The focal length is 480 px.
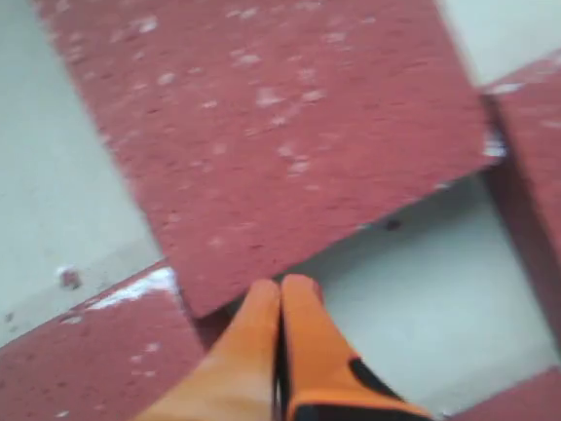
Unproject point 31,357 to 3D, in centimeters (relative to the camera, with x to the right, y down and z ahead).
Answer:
(-9.1, 5.4, 18.2)

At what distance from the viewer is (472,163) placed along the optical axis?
15.9cm

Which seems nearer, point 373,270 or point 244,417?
point 244,417

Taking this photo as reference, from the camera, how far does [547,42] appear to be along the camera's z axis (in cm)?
19.3

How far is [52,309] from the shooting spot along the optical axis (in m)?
0.229

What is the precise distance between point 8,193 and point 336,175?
0.155 metres

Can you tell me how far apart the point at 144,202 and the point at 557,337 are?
17.8 centimetres

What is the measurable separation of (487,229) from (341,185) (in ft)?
0.269

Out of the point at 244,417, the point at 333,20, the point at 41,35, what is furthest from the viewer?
the point at 41,35

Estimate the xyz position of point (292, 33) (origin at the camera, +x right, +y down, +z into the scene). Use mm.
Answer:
(4, -59, 158)

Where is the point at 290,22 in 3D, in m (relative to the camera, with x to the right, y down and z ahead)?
(0.003, -0.062, 0.157)

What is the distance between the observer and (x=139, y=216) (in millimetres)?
218

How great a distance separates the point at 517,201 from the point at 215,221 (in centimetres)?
10.9

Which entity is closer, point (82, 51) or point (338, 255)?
point (82, 51)

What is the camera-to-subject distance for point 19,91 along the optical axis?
0.706ft

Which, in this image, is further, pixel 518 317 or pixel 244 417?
pixel 518 317

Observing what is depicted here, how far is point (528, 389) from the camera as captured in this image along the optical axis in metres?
0.212

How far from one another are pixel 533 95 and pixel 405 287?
3.83 inches

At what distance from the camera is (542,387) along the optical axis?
0.209m

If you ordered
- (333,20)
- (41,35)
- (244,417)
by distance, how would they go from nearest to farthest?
1. (244,417)
2. (333,20)
3. (41,35)

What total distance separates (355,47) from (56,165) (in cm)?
14.4

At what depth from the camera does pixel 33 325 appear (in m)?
0.230

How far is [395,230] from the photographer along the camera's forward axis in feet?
0.691
